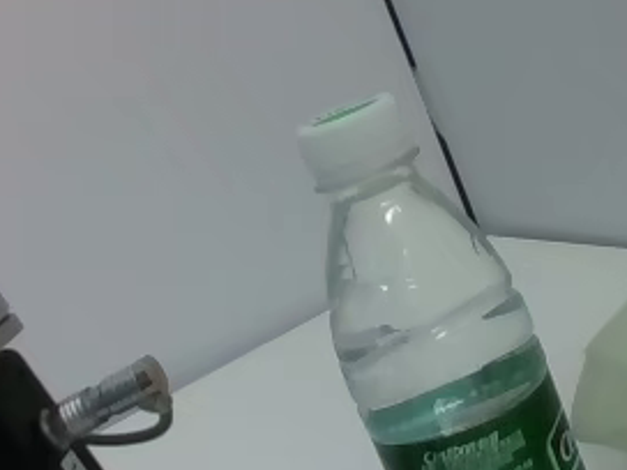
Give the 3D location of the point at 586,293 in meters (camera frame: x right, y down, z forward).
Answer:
(0.147, 0.031, 0.741)

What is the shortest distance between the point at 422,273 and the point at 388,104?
0.163ft

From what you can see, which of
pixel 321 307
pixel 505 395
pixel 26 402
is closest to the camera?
pixel 26 402

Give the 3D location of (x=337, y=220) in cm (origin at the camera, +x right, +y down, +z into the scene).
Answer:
(0.7, -0.5, 41.9)

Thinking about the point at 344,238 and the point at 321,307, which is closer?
the point at 344,238

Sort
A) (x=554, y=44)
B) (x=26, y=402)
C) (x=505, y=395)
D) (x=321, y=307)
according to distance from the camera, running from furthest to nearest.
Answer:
(x=321, y=307)
(x=554, y=44)
(x=505, y=395)
(x=26, y=402)

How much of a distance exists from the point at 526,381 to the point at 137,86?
0.49 metres

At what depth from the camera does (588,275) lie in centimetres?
76.9

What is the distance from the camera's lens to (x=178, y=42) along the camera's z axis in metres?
0.86

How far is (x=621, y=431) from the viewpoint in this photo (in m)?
0.43

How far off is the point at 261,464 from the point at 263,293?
22.1cm

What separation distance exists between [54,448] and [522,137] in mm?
569

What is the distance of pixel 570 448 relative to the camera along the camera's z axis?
425 millimetres

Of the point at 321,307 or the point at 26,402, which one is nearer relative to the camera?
the point at 26,402

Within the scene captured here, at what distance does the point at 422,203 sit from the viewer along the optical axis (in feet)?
1.35

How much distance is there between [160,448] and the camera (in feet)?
2.55

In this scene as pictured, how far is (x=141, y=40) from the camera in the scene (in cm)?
85.4

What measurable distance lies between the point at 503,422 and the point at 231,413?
15.70 inches

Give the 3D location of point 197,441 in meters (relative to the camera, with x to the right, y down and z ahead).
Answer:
(-0.063, 0.113, 0.766)

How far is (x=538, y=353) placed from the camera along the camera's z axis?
420mm

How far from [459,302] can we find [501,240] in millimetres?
509

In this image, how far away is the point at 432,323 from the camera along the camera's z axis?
1.324 feet

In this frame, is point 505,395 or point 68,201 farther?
point 68,201
